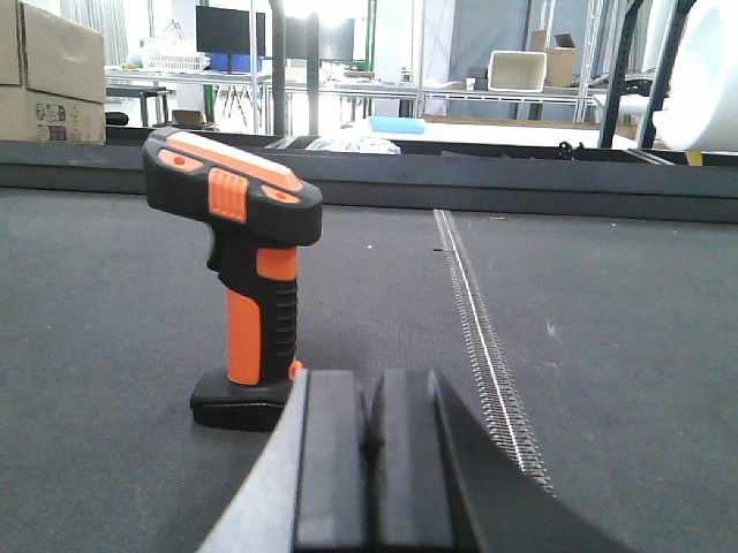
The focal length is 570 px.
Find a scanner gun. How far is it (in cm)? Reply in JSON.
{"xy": [248, 277], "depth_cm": 34.4}
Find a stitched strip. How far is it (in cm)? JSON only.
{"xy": [479, 311], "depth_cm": 56.2}
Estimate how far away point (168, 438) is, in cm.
36.4
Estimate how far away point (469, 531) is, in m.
0.07
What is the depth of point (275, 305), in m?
0.35
